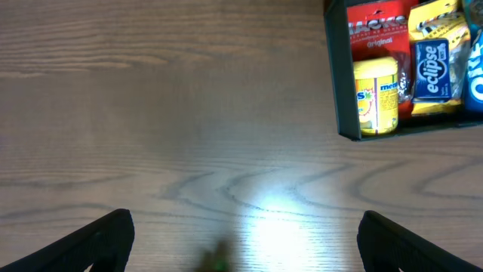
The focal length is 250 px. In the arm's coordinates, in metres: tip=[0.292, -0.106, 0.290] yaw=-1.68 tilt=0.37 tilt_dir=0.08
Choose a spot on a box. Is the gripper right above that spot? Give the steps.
Box: pixel (418, 125)
Spot straight below the gripper: (256, 139)
Gap right in the image ≈ 0.215 m
Gap up in the image ≈ 0.030 m
Image right, in the arm's axes = (cos(yaw), sin(yaw)) = (cos(-1.68), sin(-1.68)) = (-0.109, -0.994)
Image up, in the arm's axes = (-sin(yaw), cos(yaw)) = (0.994, -0.109)
Move = gap right × image right + gap up × image up = 0.215 × (-0.109, -0.994) + 0.030 × (0.994, -0.109) = (0.006, -0.217) m
Target = tip + move = (0.292, -0.106) + (0.006, -0.217) = (0.298, -0.323) m
Length of the move = √(0.006² + (-0.217)²) = 0.217 m
Lined up (within 0.02 m)? 0.217 ≥ 0.02, so no
